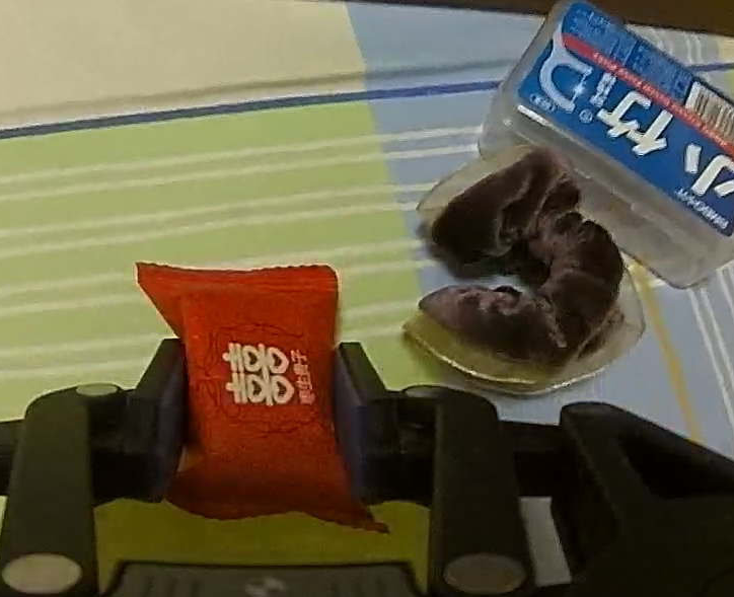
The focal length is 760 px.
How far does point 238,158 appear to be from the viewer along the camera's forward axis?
8.34 inches

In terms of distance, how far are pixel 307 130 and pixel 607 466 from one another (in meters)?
0.157

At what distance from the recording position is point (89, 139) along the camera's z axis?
0.205 meters

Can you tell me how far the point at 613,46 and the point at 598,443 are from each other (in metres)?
0.159

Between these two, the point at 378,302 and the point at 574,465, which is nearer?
the point at 574,465

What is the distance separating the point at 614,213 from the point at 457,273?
0.164 ft

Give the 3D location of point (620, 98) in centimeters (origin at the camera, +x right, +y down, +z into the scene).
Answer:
(7.5, -5.5, 20.5)

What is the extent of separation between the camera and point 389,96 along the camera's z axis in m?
0.228

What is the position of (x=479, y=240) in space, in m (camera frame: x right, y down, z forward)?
(0.028, -0.014, 0.188)

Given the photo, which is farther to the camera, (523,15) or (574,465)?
(523,15)

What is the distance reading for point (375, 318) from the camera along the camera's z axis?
0.203 m

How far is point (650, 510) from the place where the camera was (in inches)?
2.98

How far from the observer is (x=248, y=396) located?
135 mm

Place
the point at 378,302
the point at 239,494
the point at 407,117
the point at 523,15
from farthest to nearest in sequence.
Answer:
the point at 523,15 → the point at 407,117 → the point at 378,302 → the point at 239,494

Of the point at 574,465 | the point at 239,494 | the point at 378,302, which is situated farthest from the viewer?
the point at 378,302

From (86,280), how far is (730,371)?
0.628 feet

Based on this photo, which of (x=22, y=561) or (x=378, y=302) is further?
(x=378, y=302)

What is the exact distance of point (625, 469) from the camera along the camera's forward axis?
8.4cm

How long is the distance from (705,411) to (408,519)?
97 mm

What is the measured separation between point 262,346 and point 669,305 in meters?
0.138

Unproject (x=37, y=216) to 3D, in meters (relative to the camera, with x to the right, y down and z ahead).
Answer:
(-0.091, -0.021, 0.194)

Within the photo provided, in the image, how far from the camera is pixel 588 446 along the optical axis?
0.301ft

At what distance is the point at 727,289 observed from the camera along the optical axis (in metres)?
0.226
